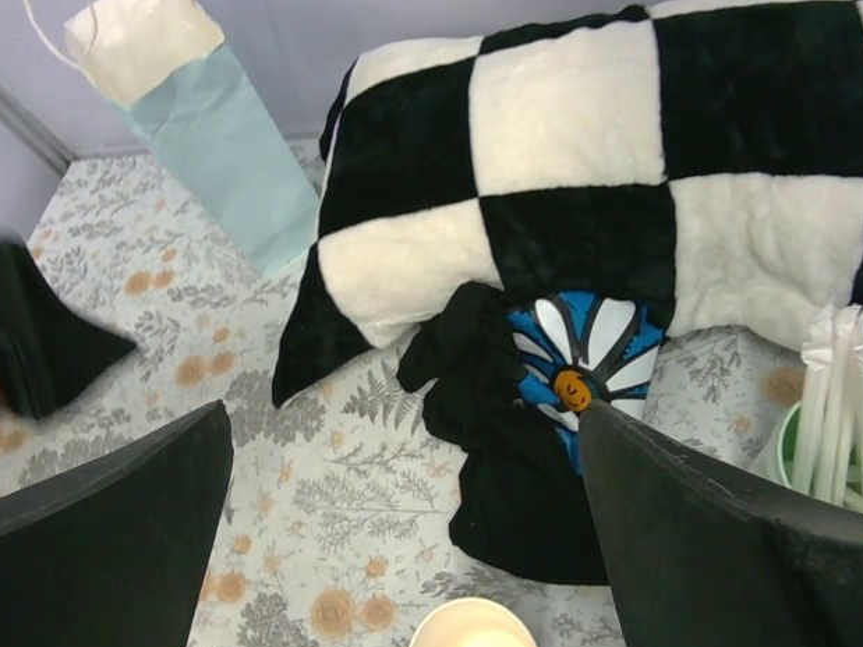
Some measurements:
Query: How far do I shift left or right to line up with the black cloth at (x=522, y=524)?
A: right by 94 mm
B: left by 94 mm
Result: A
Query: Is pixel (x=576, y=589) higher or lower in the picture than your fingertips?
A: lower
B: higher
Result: A
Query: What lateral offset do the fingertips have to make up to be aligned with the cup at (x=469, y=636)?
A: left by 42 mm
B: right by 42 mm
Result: B
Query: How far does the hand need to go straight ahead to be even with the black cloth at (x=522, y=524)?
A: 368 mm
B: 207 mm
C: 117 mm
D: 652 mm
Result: C
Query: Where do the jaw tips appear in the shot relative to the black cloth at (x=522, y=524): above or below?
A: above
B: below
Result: A
